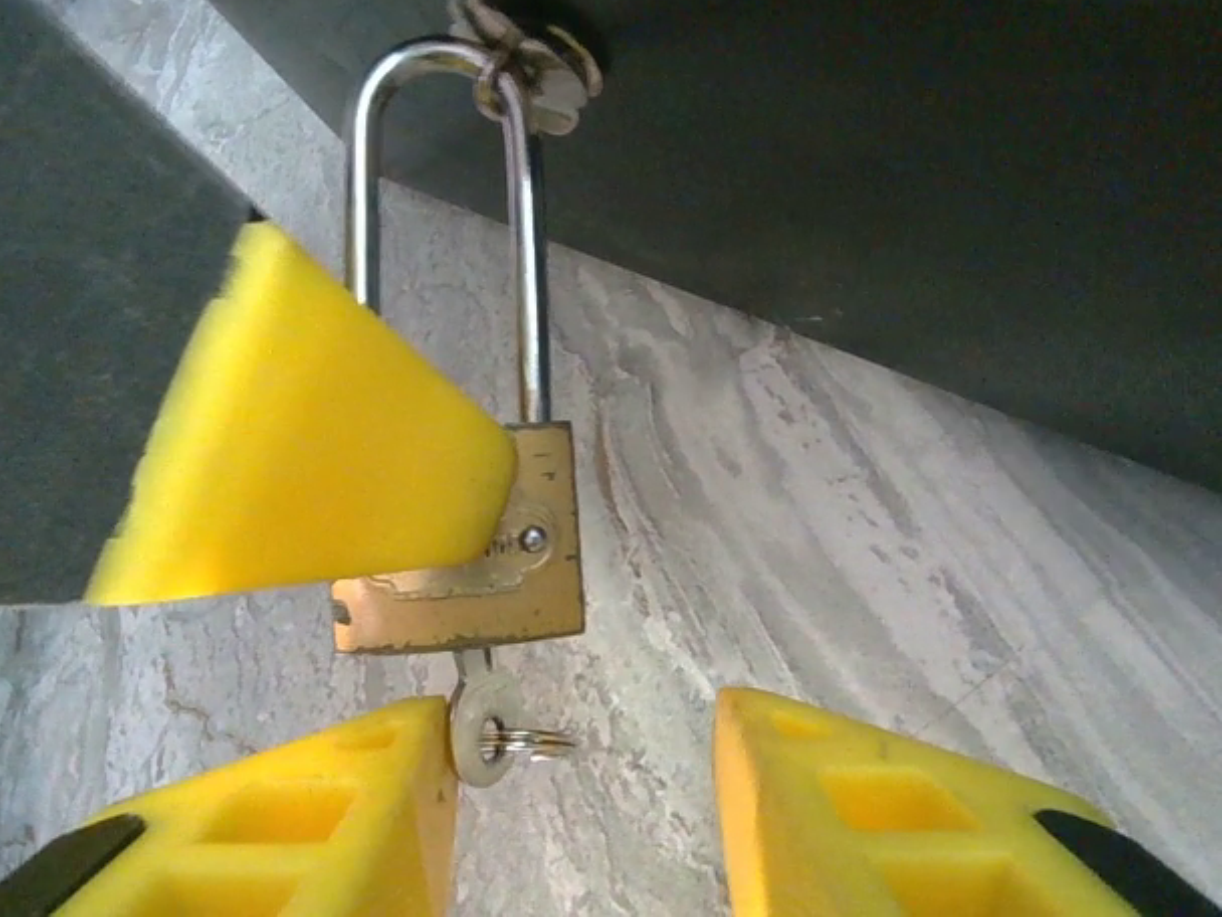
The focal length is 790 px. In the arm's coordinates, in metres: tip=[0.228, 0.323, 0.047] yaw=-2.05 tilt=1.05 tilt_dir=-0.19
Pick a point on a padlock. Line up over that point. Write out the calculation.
Padlock: at (467, 574)
Going straight down, the gripper lands at: (683, 761)
Gap right in the image ~ -0.005 m
Gap up in the image ~ 0.013 m
Image right, in the arm's axes = (cos(yaw), sin(yaw)) = (cos(-2.05), sin(-2.05)) = (-0.461, -0.887)
Image up, in the arm's axes = (-sin(yaw), cos(yaw)) = (0.887, -0.461)
Move = gap right * image right + gap up * image up = -0.005 * (-0.461, -0.887) + 0.013 * (0.887, -0.461) = (0.014, -0.002) m
Target = tip + move = (0.228, 0.323) + (0.014, -0.002) = (0.242, 0.321) m
Length of the move = sqrt(0.014**2 + (-0.002)**2) = 0.014 m
Lined up before moving (within 0.02 m)? 0.014 < 0.02, so yes
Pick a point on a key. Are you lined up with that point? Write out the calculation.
Key: at (475, 730)
Going straight down, the gripper lands at: (683, 761)
Gap right in the image ~ -0.009 m
Gap up in the image ~ 0.000 m
Image right, in the arm's axes = (cos(yaw), sin(yaw)) = (cos(-2.05), sin(-2.05)) = (-0.461, -0.887)
Image up, in the arm's axes = (-sin(yaw), cos(yaw)) = (0.887, -0.461)
Move = gap right * image right + gap up * image up = -0.009 * (-0.461, -0.887) + 0.000 * (0.887, -0.461) = (0.004, 0.008) m
Target = tip + move = (0.228, 0.323) + (0.004, 0.008) = (0.232, 0.331) m
Length of the move = sqrt(0.004**2 + 0.008**2) = 0.009 m
Lined up (within 0.02 m)? 0.009 < 0.02, so yes
